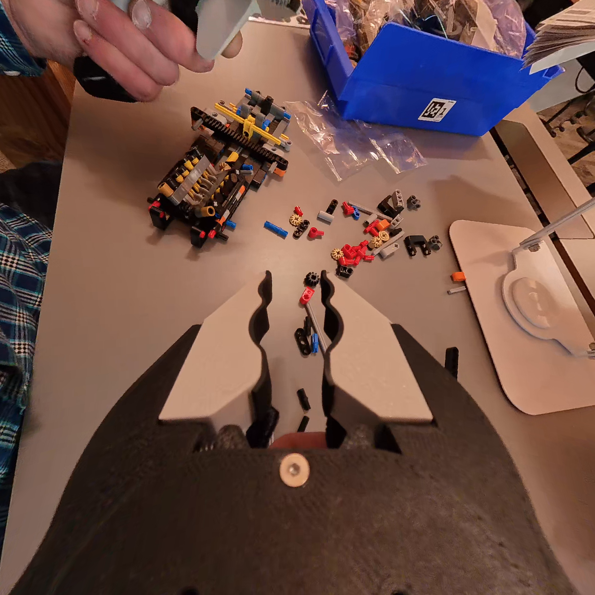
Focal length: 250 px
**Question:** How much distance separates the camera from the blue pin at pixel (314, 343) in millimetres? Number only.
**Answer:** 206

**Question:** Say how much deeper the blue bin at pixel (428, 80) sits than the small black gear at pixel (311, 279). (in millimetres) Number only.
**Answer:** 73

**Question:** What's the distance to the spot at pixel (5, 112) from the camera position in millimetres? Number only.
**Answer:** 458

